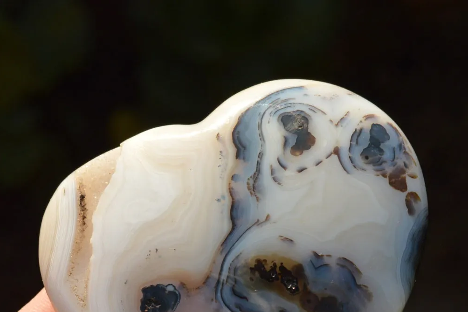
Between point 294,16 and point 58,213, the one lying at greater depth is point 294,16.
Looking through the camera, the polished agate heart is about 8.9 inches away.
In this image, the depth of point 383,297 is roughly 9.1 inches.
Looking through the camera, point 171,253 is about 8.8 inches away.
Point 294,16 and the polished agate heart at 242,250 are 4.6 inches apart.
